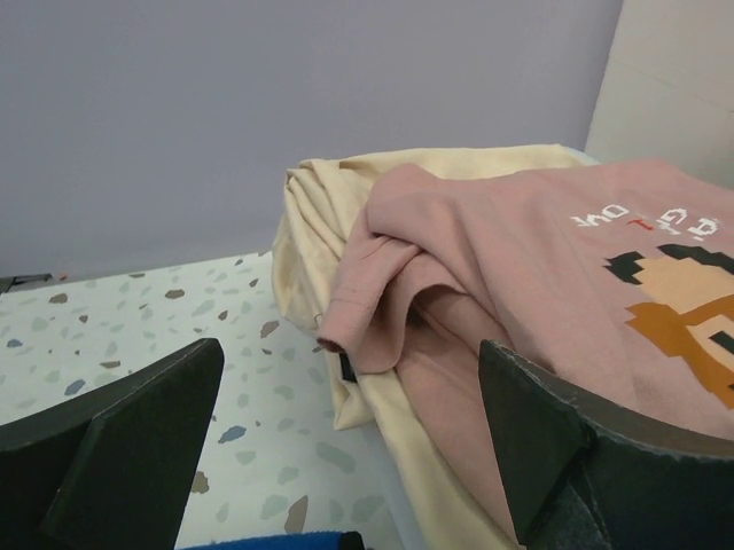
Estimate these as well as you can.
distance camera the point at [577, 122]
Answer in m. 0.505 meters
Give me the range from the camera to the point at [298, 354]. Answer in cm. 37.0 centimeters
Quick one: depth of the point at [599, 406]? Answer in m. 0.091 meters
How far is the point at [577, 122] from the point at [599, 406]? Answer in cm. 49.8 centimeters
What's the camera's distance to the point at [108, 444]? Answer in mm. 84 millimeters
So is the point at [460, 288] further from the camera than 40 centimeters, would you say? nope
